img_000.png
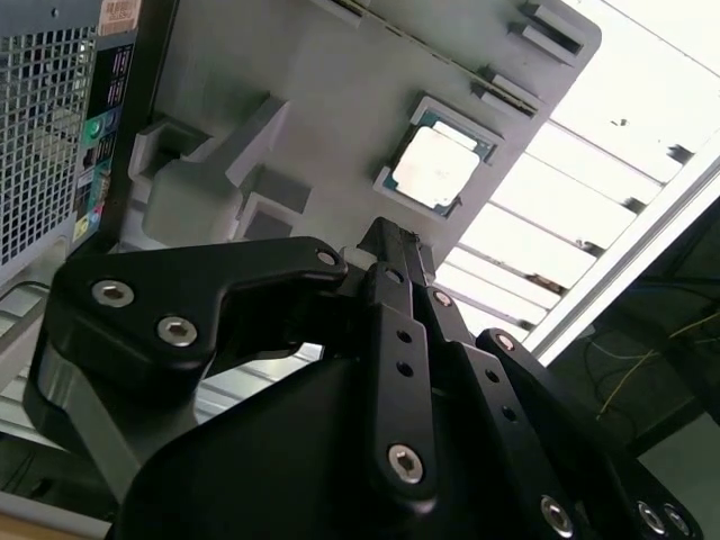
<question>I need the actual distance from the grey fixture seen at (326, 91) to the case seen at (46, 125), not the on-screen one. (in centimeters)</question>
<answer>14.4 cm</answer>
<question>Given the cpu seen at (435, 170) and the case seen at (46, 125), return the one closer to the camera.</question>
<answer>the case</answer>
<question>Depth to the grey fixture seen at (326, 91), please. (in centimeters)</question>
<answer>26.4 cm</answer>
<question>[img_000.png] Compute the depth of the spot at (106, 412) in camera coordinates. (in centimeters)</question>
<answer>6.5 cm</answer>
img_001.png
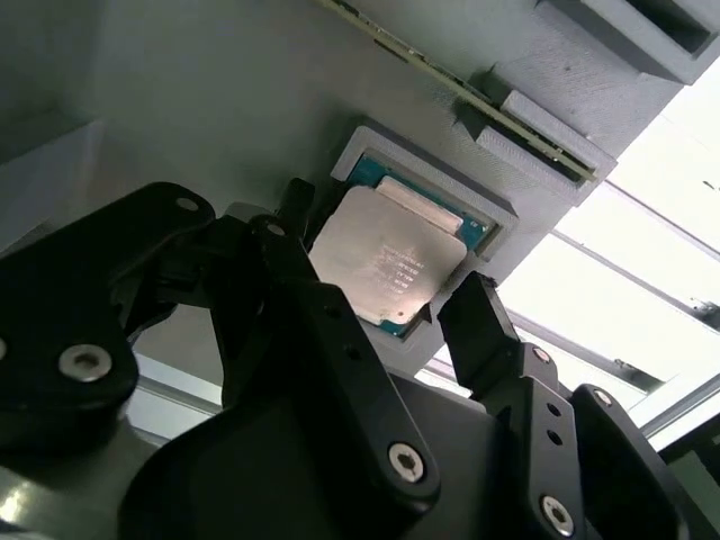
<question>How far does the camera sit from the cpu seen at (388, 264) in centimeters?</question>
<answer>14.3 cm</answer>
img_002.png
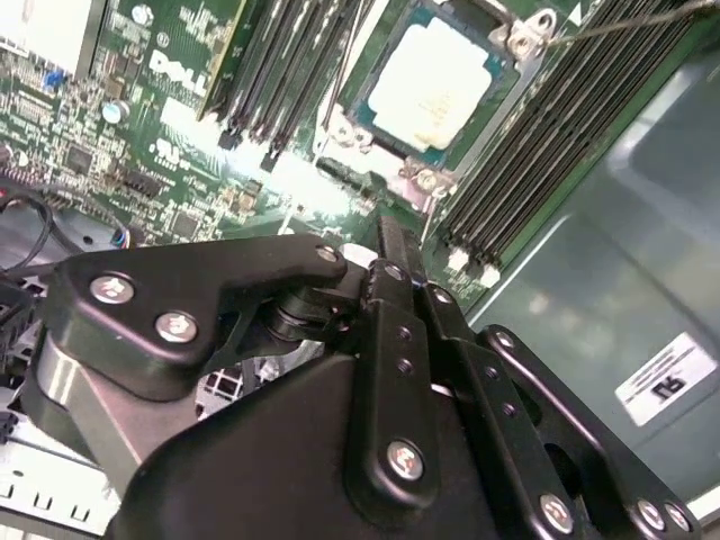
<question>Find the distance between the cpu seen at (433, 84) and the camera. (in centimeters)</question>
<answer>19.4 cm</answer>
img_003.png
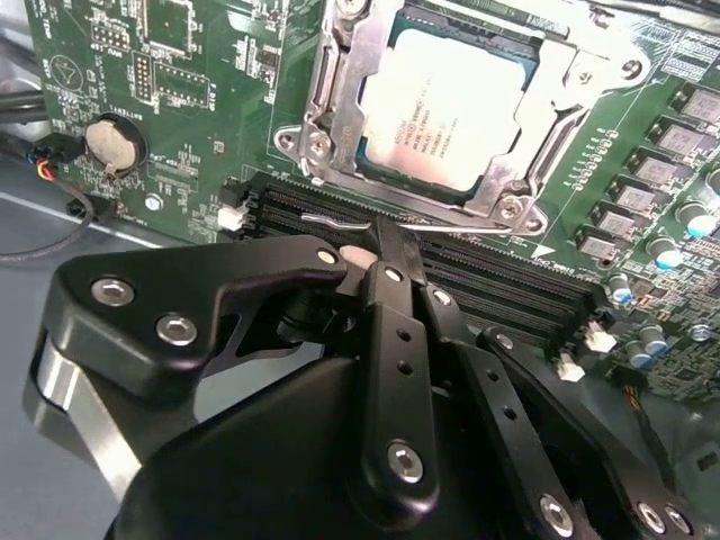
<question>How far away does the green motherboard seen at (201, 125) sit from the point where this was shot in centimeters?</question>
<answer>16.5 cm</answer>
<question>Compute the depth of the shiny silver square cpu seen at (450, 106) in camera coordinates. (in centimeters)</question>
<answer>13.6 cm</answer>
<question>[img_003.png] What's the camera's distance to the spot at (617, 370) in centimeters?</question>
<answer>19.9 cm</answer>
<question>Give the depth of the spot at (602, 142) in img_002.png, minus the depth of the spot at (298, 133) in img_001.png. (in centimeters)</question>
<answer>7.7 cm</answer>
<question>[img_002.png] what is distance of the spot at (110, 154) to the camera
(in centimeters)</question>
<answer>22.0 cm</answer>
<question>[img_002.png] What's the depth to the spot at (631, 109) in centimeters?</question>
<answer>20.5 cm</answer>
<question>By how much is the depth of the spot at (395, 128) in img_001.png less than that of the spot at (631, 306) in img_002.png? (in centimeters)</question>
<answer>3.1 cm</answer>
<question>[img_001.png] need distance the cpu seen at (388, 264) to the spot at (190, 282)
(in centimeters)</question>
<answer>6.2 cm</answer>
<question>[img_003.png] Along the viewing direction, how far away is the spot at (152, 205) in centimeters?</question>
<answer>19.0 cm</answer>
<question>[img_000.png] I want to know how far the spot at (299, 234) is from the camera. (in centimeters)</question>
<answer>31.6 cm</answer>
